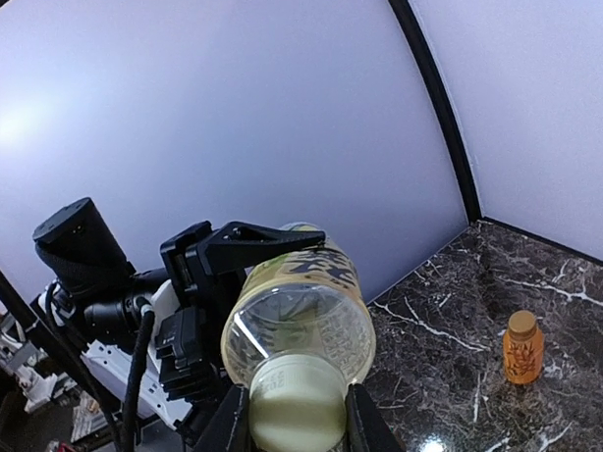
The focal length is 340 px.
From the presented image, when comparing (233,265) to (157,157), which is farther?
(157,157)

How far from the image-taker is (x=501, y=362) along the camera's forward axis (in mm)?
440

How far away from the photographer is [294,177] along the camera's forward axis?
640 millimetres

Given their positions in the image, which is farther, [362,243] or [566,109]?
[362,243]

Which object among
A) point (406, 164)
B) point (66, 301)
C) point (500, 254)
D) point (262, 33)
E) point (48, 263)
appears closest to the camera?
point (48, 263)

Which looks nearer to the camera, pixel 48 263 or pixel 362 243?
pixel 48 263

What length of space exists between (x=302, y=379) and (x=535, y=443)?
0.449m

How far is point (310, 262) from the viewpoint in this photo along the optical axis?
15.8cm

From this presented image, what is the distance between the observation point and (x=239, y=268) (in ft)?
0.672

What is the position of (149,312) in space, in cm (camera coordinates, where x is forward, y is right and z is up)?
(16.2, -8.0, -4.6)

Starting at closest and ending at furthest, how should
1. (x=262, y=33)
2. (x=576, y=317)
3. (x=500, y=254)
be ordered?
(x=576, y=317), (x=262, y=33), (x=500, y=254)

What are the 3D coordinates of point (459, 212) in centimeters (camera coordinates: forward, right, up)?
(81.3, 41.1, 3.6)

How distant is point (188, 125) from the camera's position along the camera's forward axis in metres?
0.550

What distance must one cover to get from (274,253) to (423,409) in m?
0.411

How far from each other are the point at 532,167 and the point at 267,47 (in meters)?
0.566

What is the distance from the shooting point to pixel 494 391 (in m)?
0.405

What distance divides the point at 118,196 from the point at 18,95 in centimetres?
28.1

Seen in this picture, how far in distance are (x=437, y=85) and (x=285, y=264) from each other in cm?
68.5

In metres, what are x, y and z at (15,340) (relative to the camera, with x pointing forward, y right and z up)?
(0.587, -0.707, -0.283)

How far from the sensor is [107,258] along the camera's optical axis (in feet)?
0.716

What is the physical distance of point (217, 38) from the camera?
0.524 meters

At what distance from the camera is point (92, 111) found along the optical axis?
1.587 ft

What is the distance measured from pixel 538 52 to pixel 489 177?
1.136 ft
